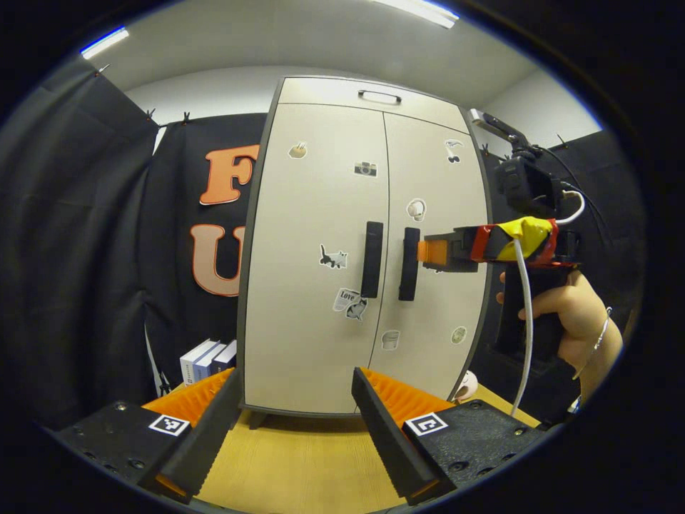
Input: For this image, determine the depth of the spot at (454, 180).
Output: It's roughly 0.439 m from the lens.
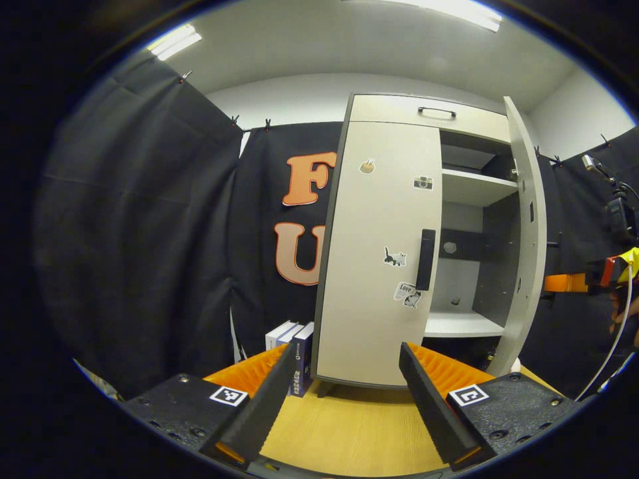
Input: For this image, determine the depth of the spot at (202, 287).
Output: It's roughly 0.906 m from the lens.
